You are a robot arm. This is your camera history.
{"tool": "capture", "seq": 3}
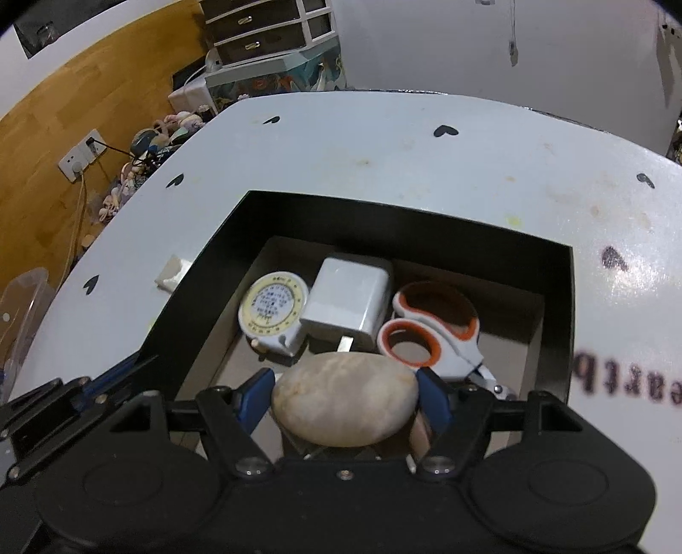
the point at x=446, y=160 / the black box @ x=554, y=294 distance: 197 mm
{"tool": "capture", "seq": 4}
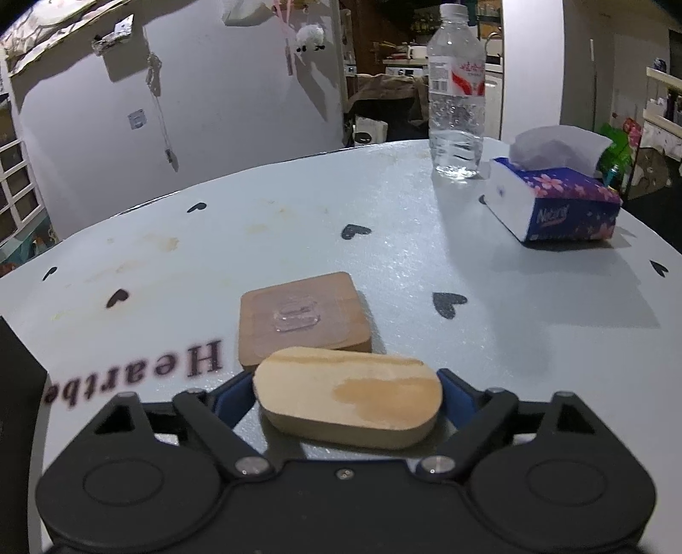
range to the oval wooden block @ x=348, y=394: 131 mm
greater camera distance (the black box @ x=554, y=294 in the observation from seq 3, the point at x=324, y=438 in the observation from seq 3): the black box @ x=554, y=294 in the observation from seq 3
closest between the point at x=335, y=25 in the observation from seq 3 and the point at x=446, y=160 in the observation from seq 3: the point at x=446, y=160 in the observation from seq 3
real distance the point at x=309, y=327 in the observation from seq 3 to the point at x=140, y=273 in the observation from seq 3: 220 mm
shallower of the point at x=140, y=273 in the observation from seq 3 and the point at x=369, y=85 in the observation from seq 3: the point at x=140, y=273 in the observation from seq 3
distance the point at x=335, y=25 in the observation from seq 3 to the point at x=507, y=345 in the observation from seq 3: 1057 mm
